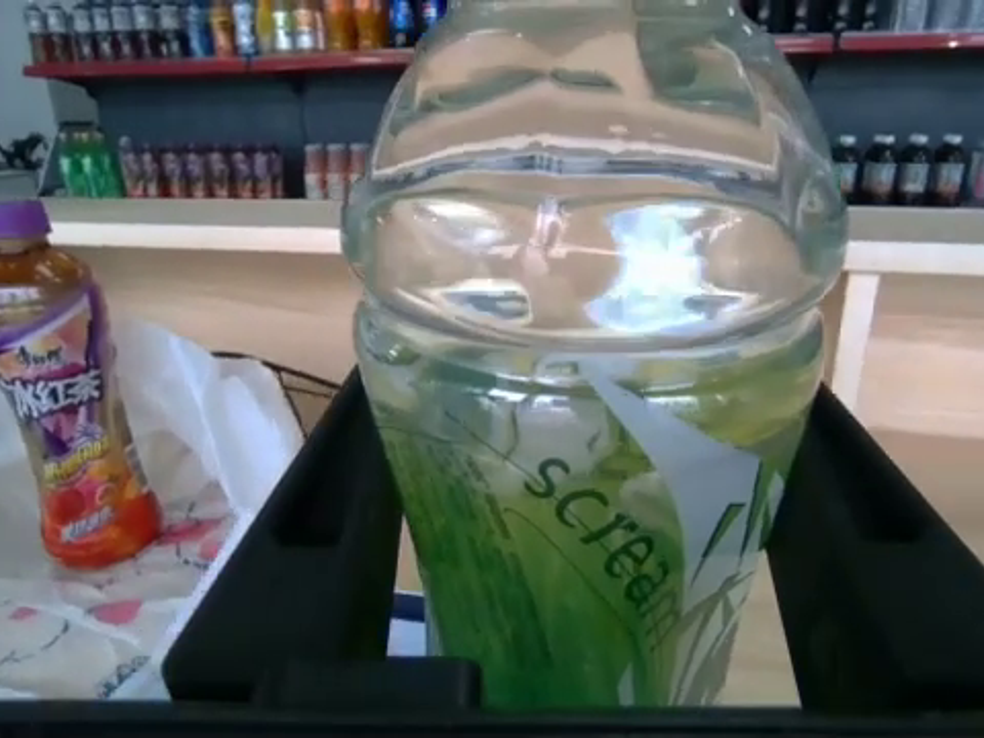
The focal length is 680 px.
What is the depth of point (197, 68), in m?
1.825
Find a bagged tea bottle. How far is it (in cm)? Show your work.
Location: (58, 411)
Edges: (0, 203), (120, 563)
Size in pixels = sqrt((120 - 0)**2 + (563 - 203)**2) = 379 px
Actual size ~ 21.8 cm
Distance from the camera = focal length * actual size / size in pixels = 680 * 21.8 / 379 = 39.1 cm
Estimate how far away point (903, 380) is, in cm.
51.5
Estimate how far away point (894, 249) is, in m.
0.401
